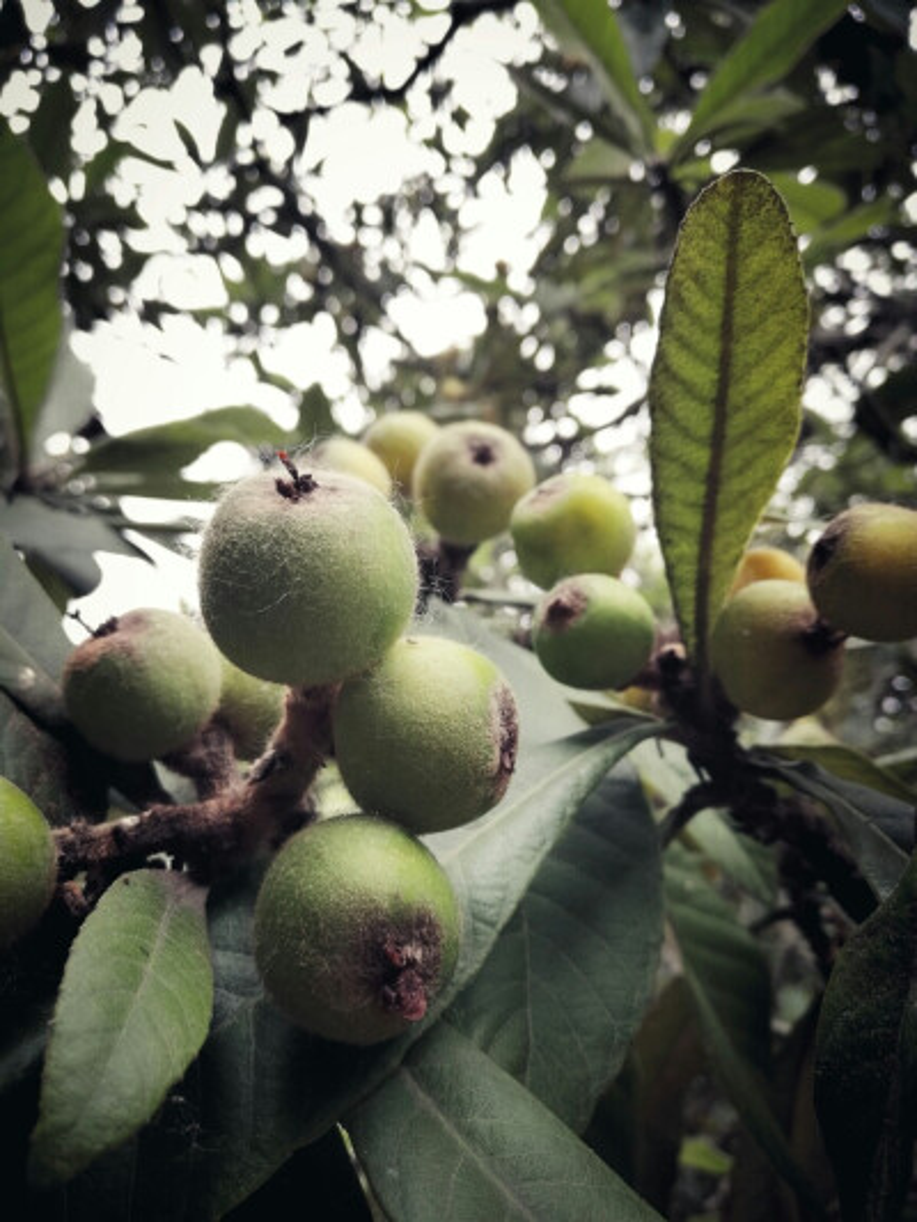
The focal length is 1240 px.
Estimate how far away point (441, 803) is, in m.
0.199
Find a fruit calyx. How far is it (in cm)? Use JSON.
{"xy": [409, 968], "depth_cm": 18.6}
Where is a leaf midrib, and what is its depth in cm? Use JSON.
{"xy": [718, 441], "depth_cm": 25.2}
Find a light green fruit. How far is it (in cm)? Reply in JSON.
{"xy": [356, 929], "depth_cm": 18.5}
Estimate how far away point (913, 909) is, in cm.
19.4
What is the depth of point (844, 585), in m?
0.246
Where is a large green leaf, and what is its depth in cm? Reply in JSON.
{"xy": [723, 386], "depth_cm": 24.4}
